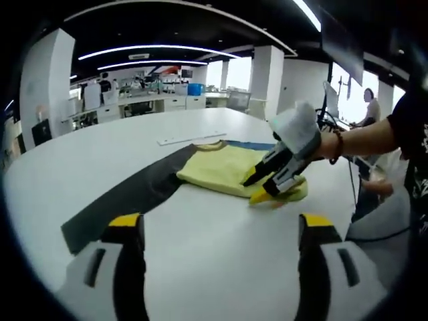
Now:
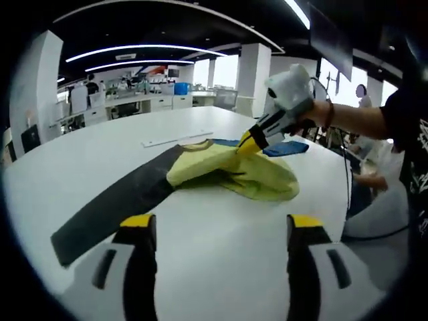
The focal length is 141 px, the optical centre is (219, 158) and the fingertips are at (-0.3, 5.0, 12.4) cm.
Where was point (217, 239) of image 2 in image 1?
[226, 235]
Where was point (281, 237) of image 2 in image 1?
[291, 237]
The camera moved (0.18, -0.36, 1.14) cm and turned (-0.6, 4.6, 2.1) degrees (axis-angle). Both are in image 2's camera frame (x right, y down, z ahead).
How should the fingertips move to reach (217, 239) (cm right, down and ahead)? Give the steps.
Same point in image 1: (226, 235)
Lens distortion: too large to triangulate
Depth ≈ 19.2 cm
Right of the camera ≈ -0.3 cm
Down from the camera ≈ 12.6 cm
From the fingertips = (right, down, depth) - fingertips = (-0.3, 12.6, 19.2) - (-0.3, 5.0, 12.4) = (0.0, 7.6, 6.8) cm
Would closing now pinch that exact spot? no
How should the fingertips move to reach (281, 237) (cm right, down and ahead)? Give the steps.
Same point in image 1: (291, 237)
Lens distortion: too large to triangulate
Depth ≈ 19.5 cm
Right of the camera ≈ 10.4 cm
Down from the camera ≈ 13.5 cm
From the fingertips = (right, down, depth) - fingertips = (10.4, 13.5, 19.5) - (-0.3, 5.0, 12.4) = (10.7, 8.5, 7.1) cm
Would closing now pinch that exact spot? no
